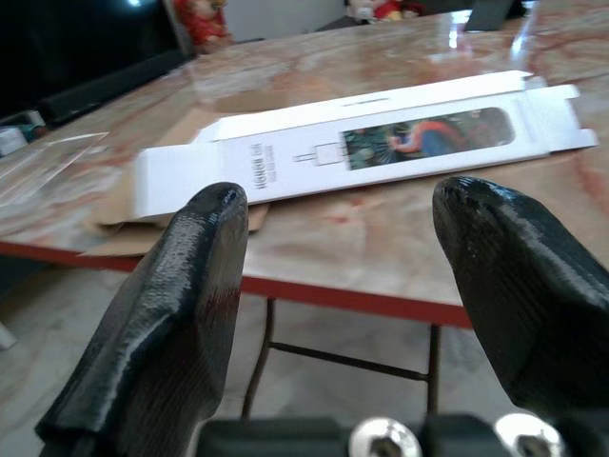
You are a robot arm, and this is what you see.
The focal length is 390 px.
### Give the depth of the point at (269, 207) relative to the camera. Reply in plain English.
The point at (269, 207) sits about 26.7 cm away.

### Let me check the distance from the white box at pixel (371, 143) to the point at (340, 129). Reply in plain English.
Approximately 2.5 cm.

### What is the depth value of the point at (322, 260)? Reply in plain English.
22.6 cm.

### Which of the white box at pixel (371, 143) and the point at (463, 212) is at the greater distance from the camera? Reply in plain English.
The white box at pixel (371, 143), I'd say.

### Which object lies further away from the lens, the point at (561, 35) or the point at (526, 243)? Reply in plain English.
The point at (561, 35) is more distant.

